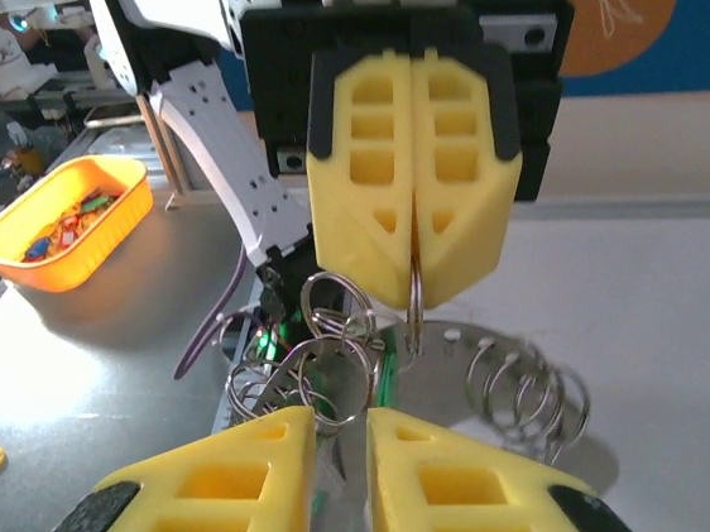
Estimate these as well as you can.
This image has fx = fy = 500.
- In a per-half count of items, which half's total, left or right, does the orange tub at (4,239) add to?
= left
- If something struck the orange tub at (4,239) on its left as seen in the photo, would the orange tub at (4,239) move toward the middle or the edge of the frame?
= the middle
